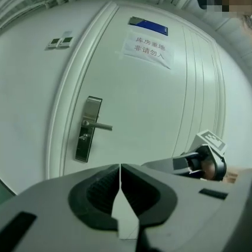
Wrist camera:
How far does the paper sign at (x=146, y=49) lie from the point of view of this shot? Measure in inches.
16.0 inches.
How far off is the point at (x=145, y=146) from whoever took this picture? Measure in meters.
0.429 meters.
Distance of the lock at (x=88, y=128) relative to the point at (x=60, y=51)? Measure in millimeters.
530 millimeters.
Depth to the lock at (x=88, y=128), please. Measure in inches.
15.4 inches.
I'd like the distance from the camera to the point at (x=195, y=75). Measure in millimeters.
439 millimeters.
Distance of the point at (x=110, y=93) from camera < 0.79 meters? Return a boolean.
True
